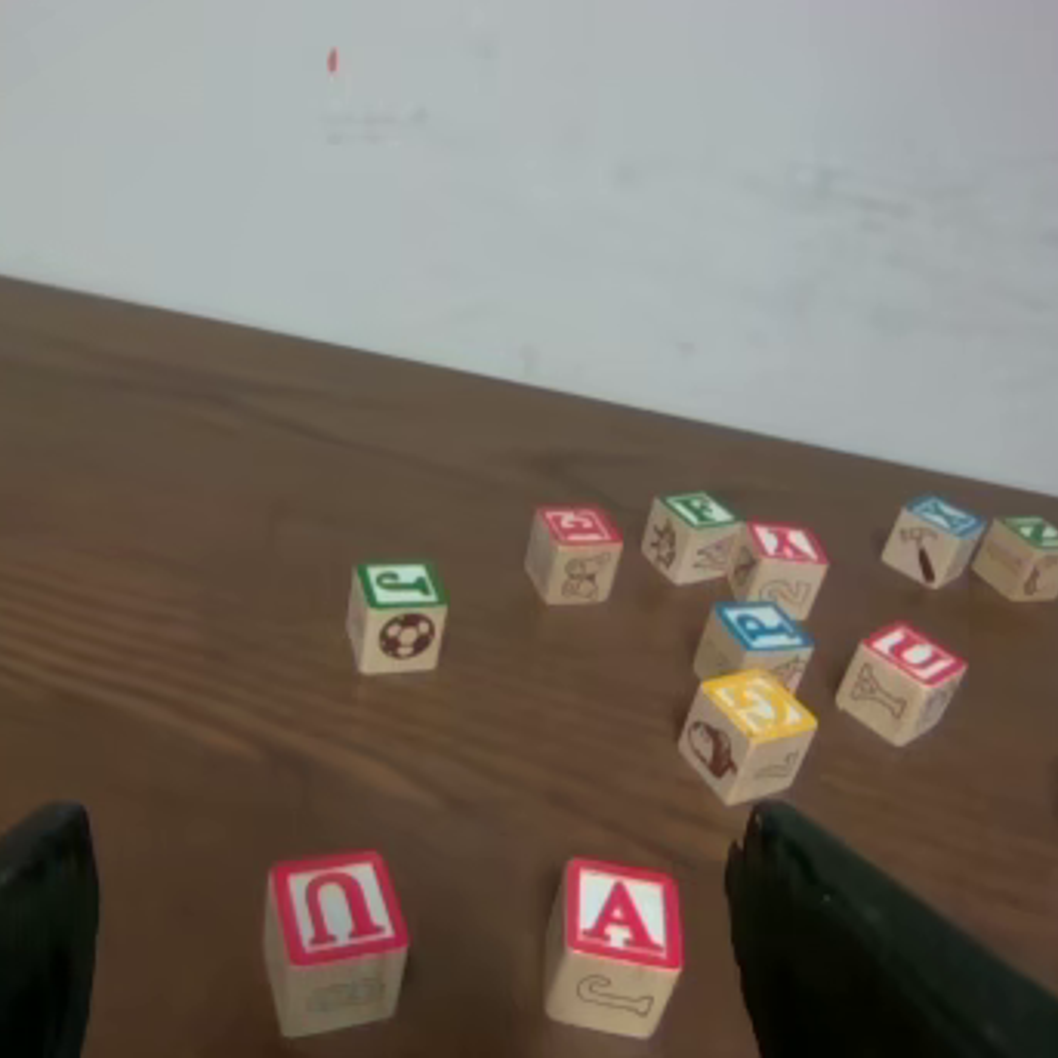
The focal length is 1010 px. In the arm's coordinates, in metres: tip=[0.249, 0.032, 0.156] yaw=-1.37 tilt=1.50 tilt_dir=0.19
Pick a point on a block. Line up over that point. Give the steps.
Block: at (618, 908)
Spot straight below the gripper: below the picture
Gap right in the picture ≈ 0.076 m
Gap up in the picture ≈ 0.106 m
Picture right, in the arm's axes = (cos(yaw), sin(yaw)) = (cos(-1.37), sin(-1.37)) = (0.199, -0.980)
Picture up, in the arm's axes = (-sin(yaw), cos(yaw)) = (0.980, 0.199)
Move = gap right * picture right + gap up * picture up = 0.076 * (0.199, -0.980) + 0.106 * (0.980, 0.199) = (0.119, -0.053) m
Target = tip + move = (0.249, 0.032) + (0.119, -0.053) = (0.368, -0.021) m
Distance to move = sqrt(0.119^2 + (-0.053)^2) = 0.130 m
Lined up before the move (within 0.02 m)? 0.130 >= 0.02, so no
